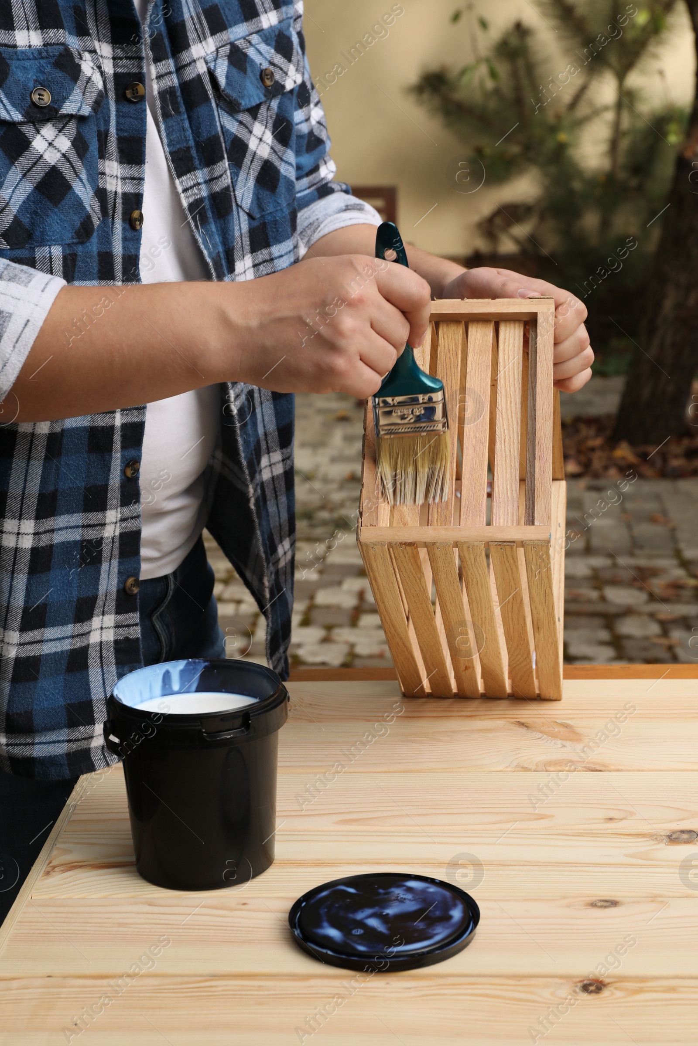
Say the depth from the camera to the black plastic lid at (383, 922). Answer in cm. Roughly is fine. Depth: 93cm.
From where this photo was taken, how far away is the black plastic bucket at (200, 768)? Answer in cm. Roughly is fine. It's roughly 94cm from the lens.
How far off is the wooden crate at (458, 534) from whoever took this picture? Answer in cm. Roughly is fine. Roughly 109cm from the viewpoint.
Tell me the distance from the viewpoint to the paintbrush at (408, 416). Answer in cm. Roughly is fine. Close to 113cm.
